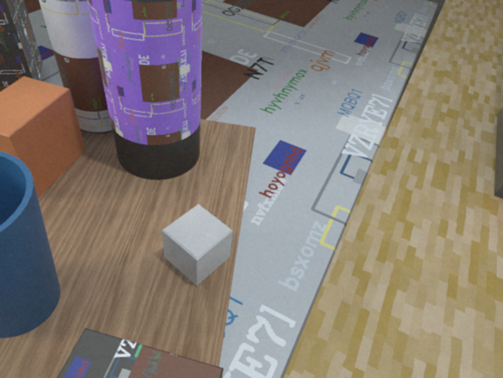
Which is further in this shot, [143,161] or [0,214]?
[143,161]

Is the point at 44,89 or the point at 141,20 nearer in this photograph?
the point at 141,20

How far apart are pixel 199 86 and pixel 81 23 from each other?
100 mm

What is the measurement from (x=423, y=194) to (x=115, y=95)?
1294 mm

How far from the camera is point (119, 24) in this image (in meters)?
0.24

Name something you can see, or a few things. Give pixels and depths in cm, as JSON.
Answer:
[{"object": "box", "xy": [40, 129], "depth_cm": 28.5}]

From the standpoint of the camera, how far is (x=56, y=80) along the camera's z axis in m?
0.42

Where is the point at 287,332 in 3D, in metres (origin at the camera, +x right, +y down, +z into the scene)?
(0.024, 0.095, 0.252)

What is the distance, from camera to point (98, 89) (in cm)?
33.2

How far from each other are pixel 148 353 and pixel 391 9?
0.73 m

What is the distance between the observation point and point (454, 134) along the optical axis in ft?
5.40

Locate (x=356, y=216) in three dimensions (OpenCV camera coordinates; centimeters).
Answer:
(34.5, 9.2, 124.7)

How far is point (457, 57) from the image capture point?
2.19 m

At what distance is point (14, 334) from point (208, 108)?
10.93 inches

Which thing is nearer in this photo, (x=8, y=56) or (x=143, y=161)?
(x=143, y=161)

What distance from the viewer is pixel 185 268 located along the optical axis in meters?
0.26

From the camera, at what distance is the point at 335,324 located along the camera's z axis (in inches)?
38.51

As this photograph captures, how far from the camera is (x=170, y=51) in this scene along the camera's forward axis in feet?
0.84
